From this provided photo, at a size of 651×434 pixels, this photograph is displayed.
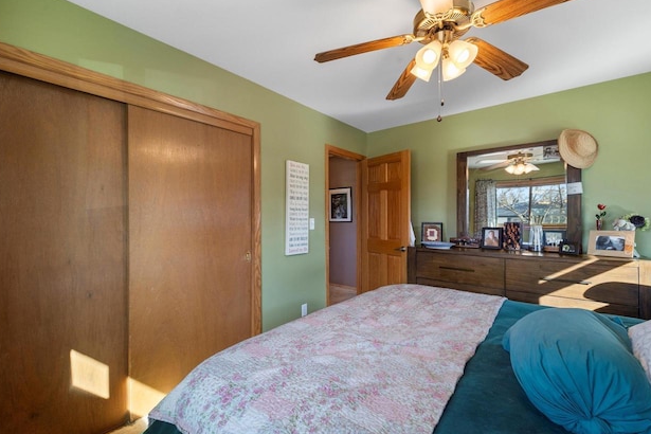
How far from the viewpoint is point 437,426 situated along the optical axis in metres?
0.72

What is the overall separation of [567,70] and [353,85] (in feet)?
5.64

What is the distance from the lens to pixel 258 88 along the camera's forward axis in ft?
8.33

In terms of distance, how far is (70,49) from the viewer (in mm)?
1553

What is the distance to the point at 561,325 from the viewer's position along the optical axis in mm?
898

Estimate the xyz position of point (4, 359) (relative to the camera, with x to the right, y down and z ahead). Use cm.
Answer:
(-157, 70, 138)

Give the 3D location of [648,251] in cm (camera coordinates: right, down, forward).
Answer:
(262, 28, 235)

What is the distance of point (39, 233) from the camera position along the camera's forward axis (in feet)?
4.88

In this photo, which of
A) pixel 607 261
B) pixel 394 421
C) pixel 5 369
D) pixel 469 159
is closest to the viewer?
pixel 394 421

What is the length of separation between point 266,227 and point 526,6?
217 centimetres

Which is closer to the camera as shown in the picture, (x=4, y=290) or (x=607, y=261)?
(x=4, y=290)

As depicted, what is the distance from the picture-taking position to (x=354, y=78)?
8.03 ft

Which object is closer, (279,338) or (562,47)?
(279,338)

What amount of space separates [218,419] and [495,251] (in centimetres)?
279

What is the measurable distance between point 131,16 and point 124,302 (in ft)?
5.63

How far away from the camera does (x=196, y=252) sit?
6.85 ft

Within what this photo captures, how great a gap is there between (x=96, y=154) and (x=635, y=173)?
3.99m

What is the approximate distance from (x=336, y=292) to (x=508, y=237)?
103 inches

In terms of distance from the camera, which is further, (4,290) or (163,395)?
(163,395)

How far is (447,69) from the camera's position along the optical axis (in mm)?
1563

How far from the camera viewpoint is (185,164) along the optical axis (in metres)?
2.04

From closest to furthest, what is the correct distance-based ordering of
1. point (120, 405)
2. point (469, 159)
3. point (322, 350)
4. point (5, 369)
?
point (322, 350) → point (5, 369) → point (120, 405) → point (469, 159)

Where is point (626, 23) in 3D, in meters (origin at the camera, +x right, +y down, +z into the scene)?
(1.83, -1.17, 1.77)
